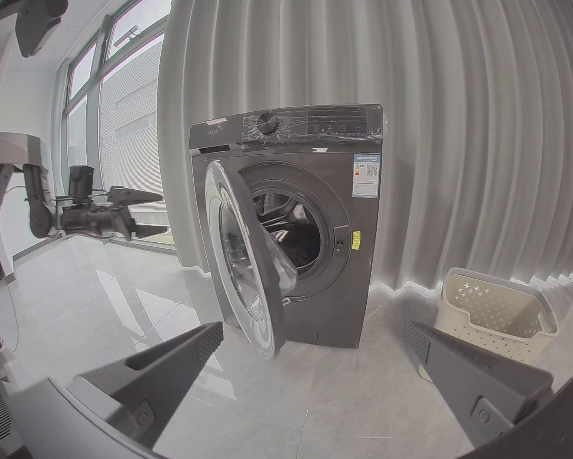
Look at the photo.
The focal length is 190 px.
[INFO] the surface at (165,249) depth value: 1.667 meters.
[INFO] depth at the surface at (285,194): 0.530 meters.
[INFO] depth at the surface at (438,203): 0.774 meters.
